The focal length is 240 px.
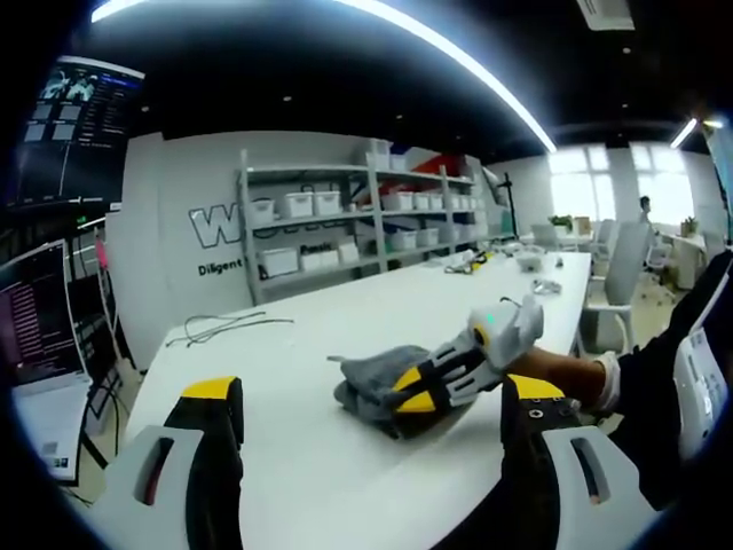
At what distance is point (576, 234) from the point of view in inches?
109.91

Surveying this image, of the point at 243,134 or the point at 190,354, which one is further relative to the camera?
the point at 243,134

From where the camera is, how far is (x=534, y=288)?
756 millimetres

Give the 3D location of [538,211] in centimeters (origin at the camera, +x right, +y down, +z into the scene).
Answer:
(418.7, -155.4, 488.0)

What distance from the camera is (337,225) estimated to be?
3.273 metres

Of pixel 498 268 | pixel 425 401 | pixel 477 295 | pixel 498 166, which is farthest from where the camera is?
pixel 498 166

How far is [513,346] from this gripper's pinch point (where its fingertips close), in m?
0.178

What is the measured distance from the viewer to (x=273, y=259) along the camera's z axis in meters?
2.415

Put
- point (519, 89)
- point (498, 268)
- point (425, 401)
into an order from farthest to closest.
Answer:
point (519, 89) → point (498, 268) → point (425, 401)

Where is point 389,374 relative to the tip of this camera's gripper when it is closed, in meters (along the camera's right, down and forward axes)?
(0.032, 0.106, 0.234)

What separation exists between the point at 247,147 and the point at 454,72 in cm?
269.6

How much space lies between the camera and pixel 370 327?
72.1cm

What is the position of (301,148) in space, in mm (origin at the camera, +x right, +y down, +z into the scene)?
(-933, -1693, 2892)

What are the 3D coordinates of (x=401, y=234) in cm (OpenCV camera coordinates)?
(43.1, -55.7, 339.3)

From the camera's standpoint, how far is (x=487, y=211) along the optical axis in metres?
5.243

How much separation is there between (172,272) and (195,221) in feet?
2.033

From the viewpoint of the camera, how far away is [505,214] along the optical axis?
79.73 inches

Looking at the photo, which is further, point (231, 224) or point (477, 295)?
point (231, 224)

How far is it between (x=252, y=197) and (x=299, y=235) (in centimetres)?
77.1

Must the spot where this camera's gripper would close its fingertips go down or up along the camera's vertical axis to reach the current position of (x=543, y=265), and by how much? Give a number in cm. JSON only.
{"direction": "up", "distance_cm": 10.1}

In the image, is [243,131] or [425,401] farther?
[243,131]

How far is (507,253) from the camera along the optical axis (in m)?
1.547

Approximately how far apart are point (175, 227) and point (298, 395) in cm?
268.8

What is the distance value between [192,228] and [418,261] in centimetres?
333.3

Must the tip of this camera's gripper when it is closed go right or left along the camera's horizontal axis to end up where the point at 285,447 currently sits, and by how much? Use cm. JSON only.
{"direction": "left", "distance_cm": 12.2}

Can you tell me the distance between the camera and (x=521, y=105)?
224.3cm

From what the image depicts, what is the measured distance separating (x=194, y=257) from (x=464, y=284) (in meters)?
2.650
